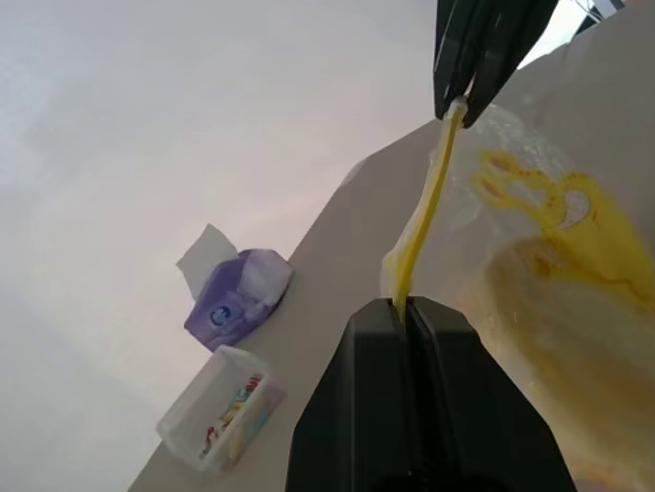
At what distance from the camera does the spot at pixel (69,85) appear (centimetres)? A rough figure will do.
83 centimetres or so.

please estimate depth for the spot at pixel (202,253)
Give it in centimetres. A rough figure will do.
About 70 centimetres from the camera.

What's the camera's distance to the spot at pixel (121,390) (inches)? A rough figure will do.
It's roughly 32 inches from the lens.

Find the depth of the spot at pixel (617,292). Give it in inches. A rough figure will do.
Roughly 8 inches.

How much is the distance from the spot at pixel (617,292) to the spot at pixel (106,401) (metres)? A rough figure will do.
I'd say 0.80 metres.

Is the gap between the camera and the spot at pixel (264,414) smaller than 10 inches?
No.

